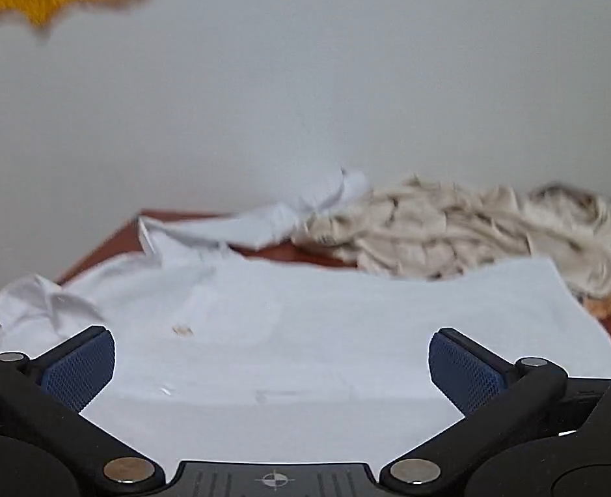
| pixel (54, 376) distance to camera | 88 millimeters |
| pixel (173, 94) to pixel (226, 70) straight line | 81 millimeters |
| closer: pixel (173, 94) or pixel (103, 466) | Pixel (103, 466) |
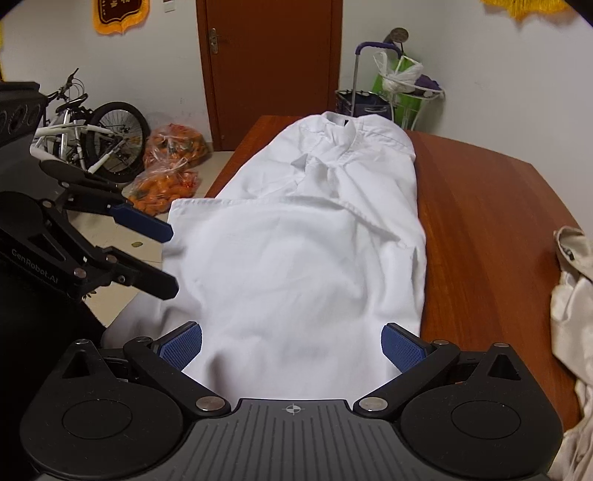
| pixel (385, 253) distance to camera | 217 millimeters |
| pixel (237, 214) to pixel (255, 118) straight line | 1920 millimeters |
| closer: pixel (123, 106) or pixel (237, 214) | Pixel (237, 214) |
